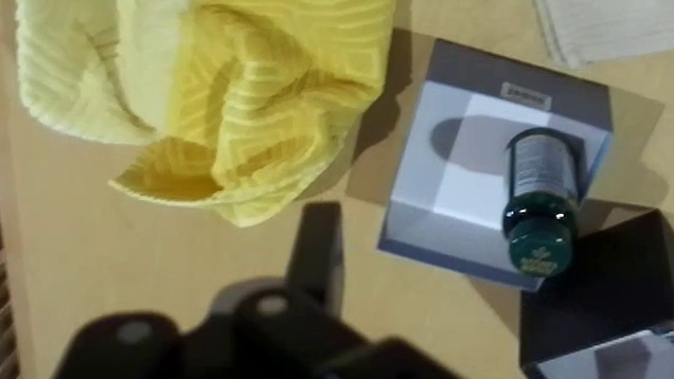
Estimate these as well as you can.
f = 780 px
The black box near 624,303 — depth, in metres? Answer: 0.523 metres
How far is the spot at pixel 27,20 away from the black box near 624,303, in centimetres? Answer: 43.5 centimetres
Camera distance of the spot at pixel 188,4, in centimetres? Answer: 49.7 centimetres
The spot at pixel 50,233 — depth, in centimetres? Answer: 73.9 centimetres
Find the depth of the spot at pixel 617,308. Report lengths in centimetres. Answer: 52.3 centimetres
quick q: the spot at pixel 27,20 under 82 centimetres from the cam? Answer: yes
